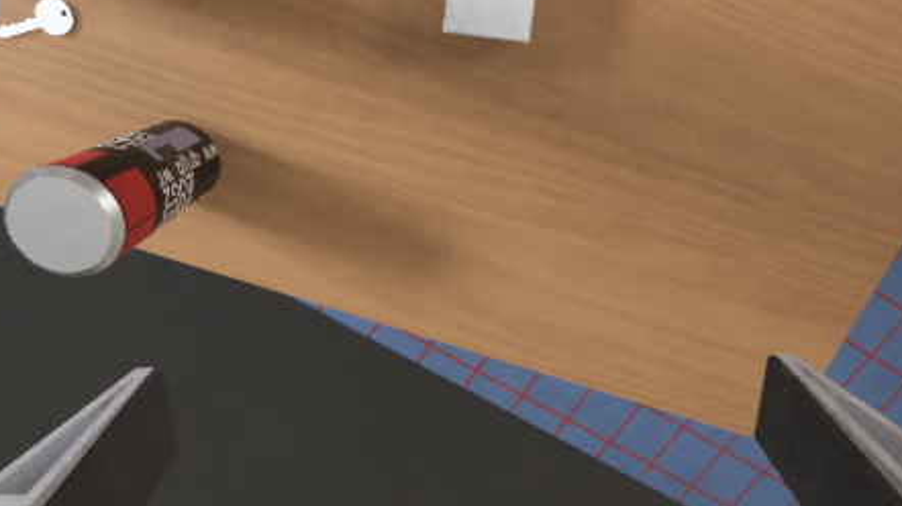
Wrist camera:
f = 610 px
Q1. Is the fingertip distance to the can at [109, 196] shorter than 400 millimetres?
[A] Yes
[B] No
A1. [A] Yes

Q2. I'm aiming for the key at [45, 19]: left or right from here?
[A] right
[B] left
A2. [B] left

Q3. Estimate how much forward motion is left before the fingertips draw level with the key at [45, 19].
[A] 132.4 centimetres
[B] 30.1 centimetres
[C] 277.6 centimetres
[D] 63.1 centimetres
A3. [B] 30.1 centimetres

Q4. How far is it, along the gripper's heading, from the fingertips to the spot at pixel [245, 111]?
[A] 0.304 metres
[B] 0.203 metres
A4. [A] 0.304 metres

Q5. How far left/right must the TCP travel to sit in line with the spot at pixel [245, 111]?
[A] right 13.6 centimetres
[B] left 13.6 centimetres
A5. [B] left 13.6 centimetres

